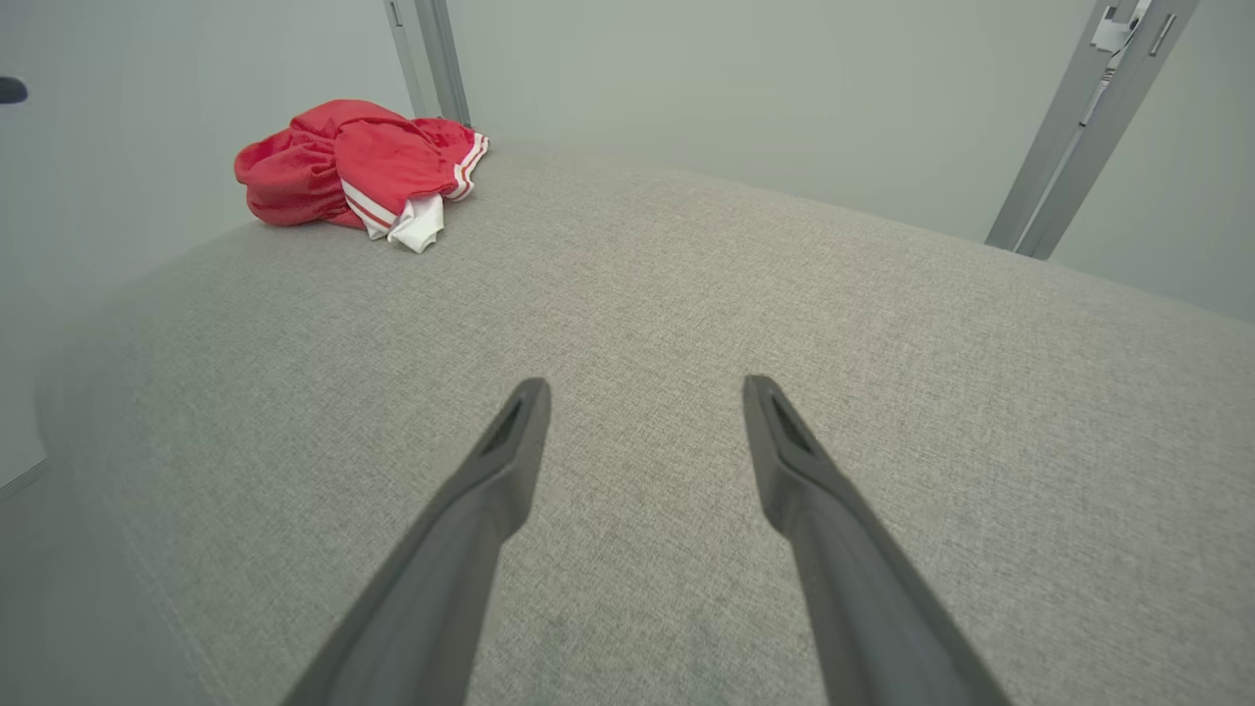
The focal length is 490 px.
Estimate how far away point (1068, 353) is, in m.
0.25
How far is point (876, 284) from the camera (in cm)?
29.8
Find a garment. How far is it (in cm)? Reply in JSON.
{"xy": [364, 168], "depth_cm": 35.9}
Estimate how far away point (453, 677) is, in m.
0.06
